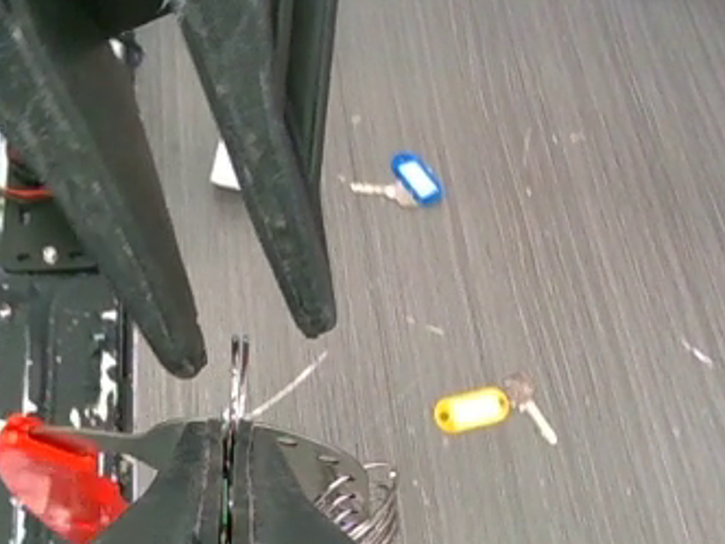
farther object (the spot at column 623, row 160 | the spot at column 595, row 525) - The spot at column 623, row 160
farther object (the spot at column 616, row 306 | the spot at column 188, row 339) - The spot at column 616, row 306
farther object (the spot at column 488, row 442 | the spot at column 457, row 147) - The spot at column 457, row 147
the spot at column 472, row 121 z distance from camera - 26.8in
